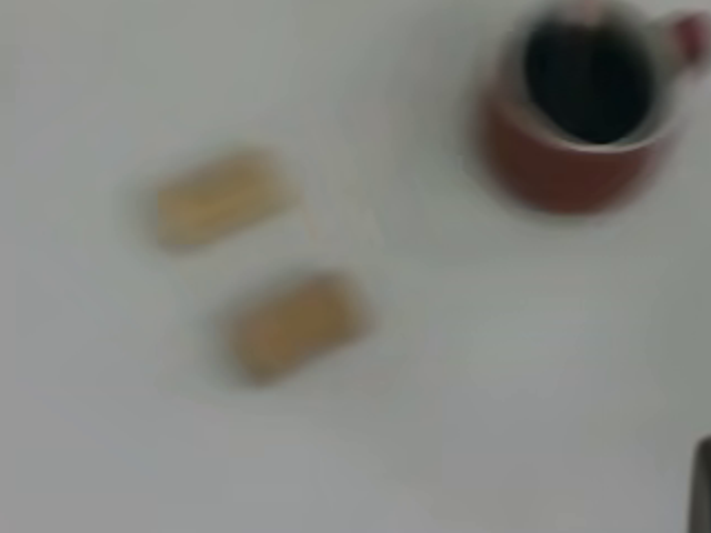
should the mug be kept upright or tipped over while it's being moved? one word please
upright

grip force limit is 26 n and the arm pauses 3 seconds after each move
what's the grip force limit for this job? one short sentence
the grip force limit is 26 n.

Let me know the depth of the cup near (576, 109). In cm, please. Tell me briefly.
Roughly 62.4 cm.

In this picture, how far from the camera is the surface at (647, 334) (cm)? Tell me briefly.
Looks like 65.0 cm.

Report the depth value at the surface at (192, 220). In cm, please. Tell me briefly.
Roughly 64.6 cm from the viewpoint.

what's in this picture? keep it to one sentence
it's a blurry view of a red mug with dark liquid in it and two small tan, block-shaped things on a pale surface.

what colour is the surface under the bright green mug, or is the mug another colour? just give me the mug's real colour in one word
red

